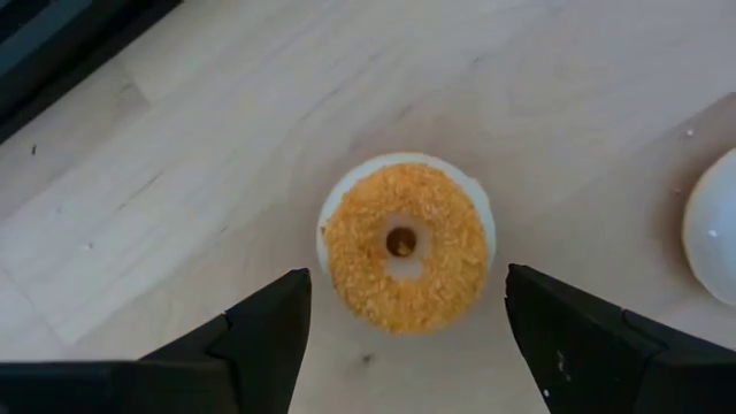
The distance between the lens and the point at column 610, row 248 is 11.9 cm.
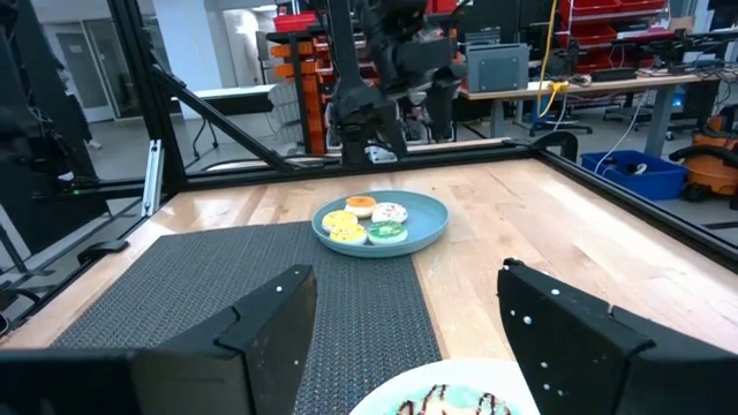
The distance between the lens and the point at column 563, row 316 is 7.4 cm.
